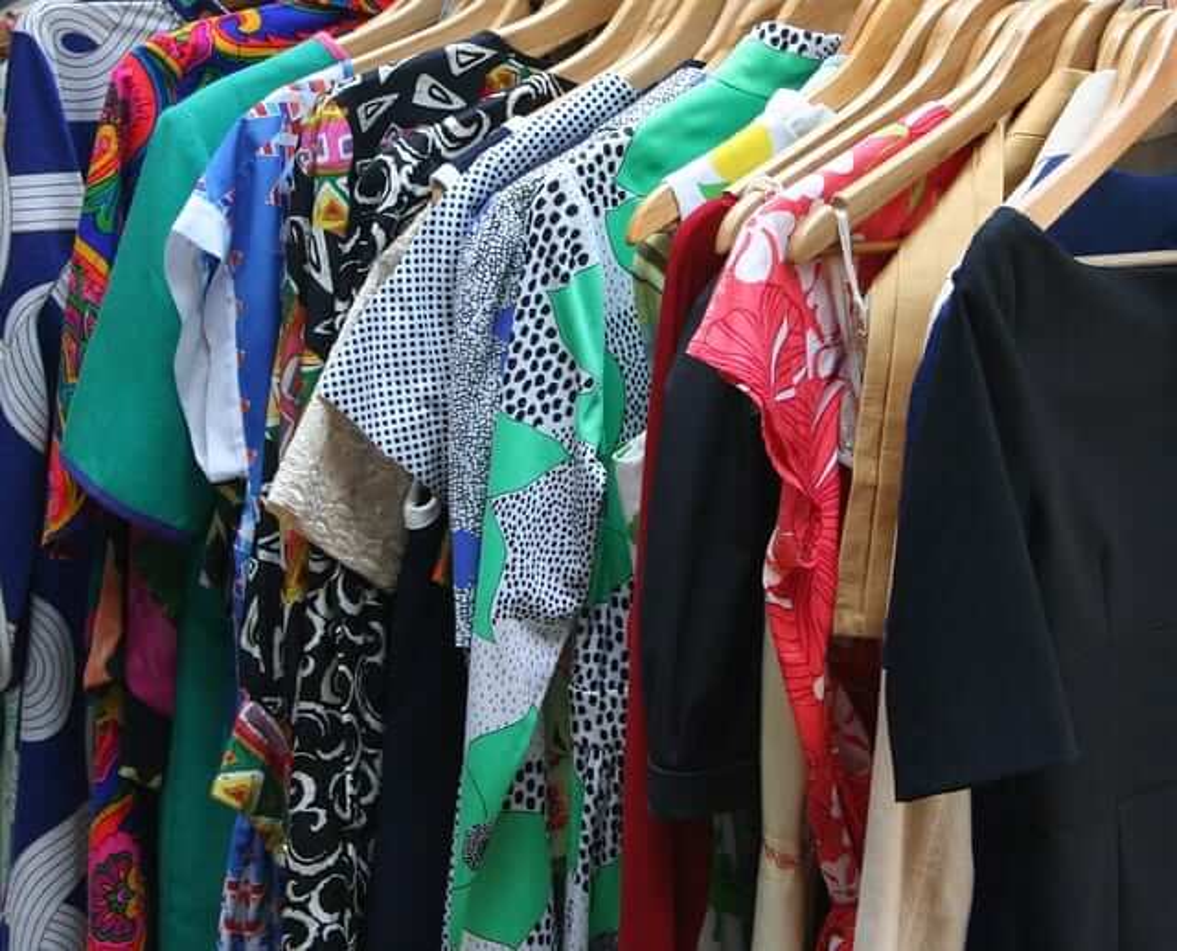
Of the beige garment at (905, 352) and the teal blue garment at (148, 320), which is a longer way from the camera?
1) the beige garment
2) the teal blue garment
Answer: 2
I'd like the distance from the camera to the sleeve at (703, 593).
1) 2.3 ft
2) 4.7 ft
Answer: 2
From where this photo was taken, how far away is the short sleeve at (971, 571)?
1) 7.0 ft
2) 4.2 ft
3) 2.5 ft
Answer: 2
Checking: how far is the hanging garment at (808, 449) from my camera right now?
1) 4.6 ft
2) 2.7 ft
3) 1.5 ft
4) 0.9 ft
Answer: 1
I need the actual distance from the hanging garment at (808, 449) to the short sleeve at (971, 571), not the on-screen one.
1) 0.3 ft
2) 0.6 ft
Answer: 2
Tell me how far into the scene the point at (357, 733) sits, measured from the camera.
1) 5.8 ft
2) 10.6 ft
Answer: 1
From the camera's point of view, is the point at (26, 92) more than 3 ft away?
1) Yes
2) No
Answer: 1
